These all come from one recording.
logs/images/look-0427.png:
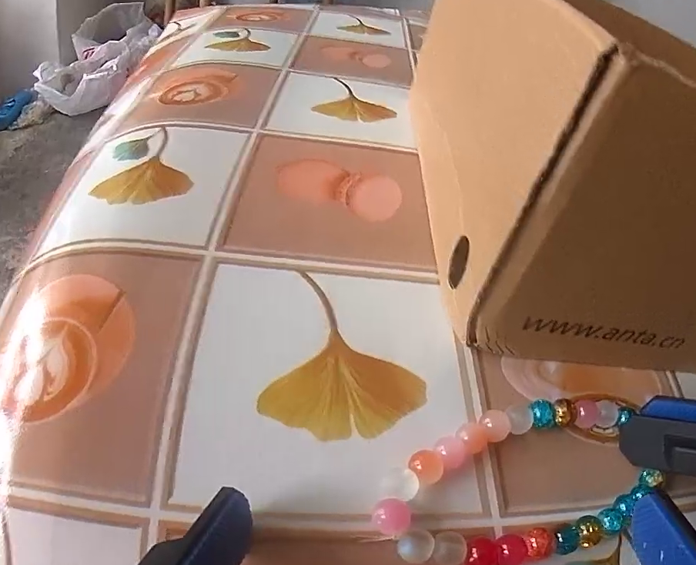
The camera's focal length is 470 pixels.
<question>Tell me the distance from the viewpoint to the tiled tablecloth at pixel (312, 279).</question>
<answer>17.7 cm</answer>
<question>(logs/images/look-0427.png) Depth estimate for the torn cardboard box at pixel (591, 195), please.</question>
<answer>10.9 cm</answer>
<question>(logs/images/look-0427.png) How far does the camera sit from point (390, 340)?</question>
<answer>16.2 cm</answer>
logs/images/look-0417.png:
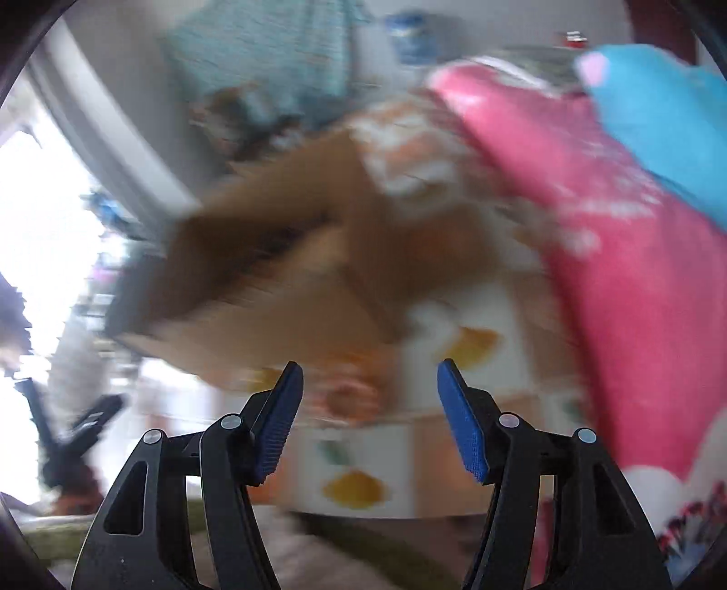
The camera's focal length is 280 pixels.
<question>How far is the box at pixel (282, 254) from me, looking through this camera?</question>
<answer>32.3 cm</answer>
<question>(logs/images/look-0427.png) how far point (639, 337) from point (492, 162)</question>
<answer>8.5 cm</answer>
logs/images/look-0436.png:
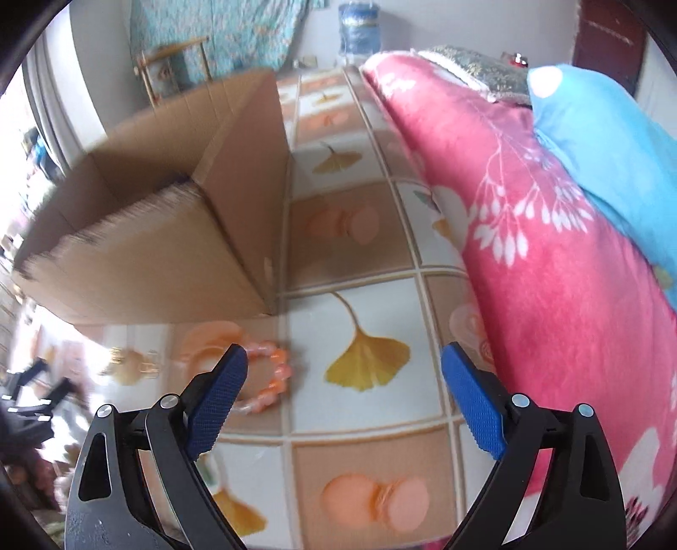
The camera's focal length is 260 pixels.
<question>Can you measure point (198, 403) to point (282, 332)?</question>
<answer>8.7 cm</answer>
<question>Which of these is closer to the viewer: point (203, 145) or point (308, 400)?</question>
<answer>point (308, 400)</answer>
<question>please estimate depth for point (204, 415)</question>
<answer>6.7 cm</answer>
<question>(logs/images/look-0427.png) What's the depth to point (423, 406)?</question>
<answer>14.6 cm</answer>
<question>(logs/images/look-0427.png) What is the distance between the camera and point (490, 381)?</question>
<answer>15.6 cm</answer>
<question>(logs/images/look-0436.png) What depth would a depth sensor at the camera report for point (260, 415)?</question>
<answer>12.8 cm</answer>
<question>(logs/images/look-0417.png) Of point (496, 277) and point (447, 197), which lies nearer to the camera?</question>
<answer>point (496, 277)</answer>
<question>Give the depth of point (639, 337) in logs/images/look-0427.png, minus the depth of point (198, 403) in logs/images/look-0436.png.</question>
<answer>8.4 cm</answer>
